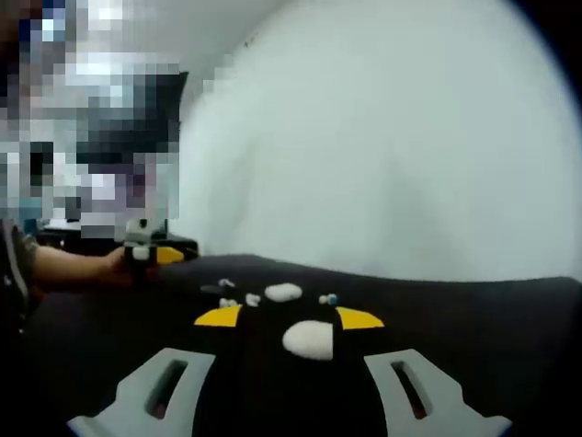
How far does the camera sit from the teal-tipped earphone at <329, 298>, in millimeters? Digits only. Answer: 287
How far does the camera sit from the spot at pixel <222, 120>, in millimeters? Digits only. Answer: 1119
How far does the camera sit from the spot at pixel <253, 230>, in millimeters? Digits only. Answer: 832
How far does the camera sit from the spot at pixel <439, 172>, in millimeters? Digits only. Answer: 346
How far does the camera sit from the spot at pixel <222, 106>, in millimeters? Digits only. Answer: 1155
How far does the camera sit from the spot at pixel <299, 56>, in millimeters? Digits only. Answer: 667
